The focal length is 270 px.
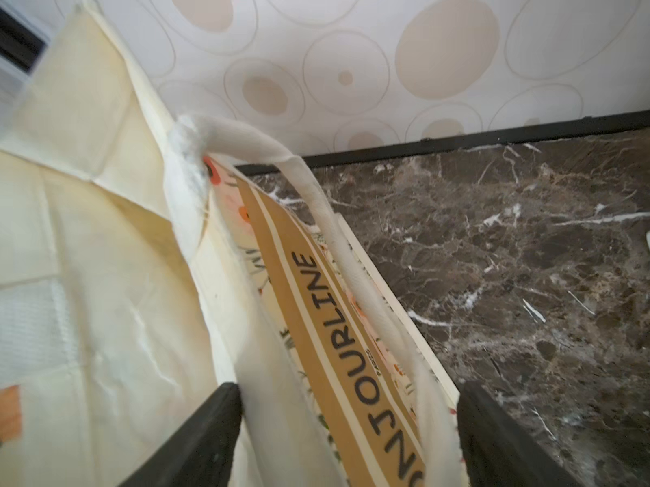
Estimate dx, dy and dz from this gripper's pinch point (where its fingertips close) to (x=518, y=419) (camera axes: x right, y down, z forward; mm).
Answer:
(175, 103, 146)

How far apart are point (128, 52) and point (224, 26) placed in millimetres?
194

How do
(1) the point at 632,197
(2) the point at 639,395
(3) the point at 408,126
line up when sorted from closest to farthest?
(2) the point at 639,395
(1) the point at 632,197
(3) the point at 408,126

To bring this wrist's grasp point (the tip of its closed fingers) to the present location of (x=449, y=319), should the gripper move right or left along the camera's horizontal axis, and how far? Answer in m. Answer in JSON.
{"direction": "right", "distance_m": 0.130}

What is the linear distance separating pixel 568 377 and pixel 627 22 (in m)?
0.312

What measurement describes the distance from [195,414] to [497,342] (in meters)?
0.285

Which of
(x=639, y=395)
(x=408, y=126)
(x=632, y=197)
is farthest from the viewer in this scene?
(x=408, y=126)

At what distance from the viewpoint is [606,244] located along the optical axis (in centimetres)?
25.4

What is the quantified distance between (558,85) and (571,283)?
0.692 ft

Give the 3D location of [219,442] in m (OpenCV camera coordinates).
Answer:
(-0.030, 0.053, 0.080)

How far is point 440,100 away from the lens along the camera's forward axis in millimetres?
331

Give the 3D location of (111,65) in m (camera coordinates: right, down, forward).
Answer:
(-0.103, -0.081, 0.141)

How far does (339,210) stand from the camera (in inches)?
15.01

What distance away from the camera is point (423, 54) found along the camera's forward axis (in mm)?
286

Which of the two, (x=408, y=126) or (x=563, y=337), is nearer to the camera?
(x=563, y=337)

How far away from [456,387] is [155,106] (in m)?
0.317

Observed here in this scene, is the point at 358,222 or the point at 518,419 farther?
the point at 358,222

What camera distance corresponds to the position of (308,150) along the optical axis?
447 mm

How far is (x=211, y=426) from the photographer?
0.254ft

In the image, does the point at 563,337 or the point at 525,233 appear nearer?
the point at 563,337

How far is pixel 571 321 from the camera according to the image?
0.247 m

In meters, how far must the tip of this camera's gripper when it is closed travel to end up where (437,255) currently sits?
0.257

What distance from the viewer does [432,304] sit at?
0.299 meters

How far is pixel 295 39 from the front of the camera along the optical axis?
0.294m

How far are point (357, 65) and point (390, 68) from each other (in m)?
0.037

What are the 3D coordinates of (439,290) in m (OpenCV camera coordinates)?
(0.131, 0.051, 0.301)

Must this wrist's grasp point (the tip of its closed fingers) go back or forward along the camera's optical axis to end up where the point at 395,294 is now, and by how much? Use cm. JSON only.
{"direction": "forward", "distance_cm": 22.4}
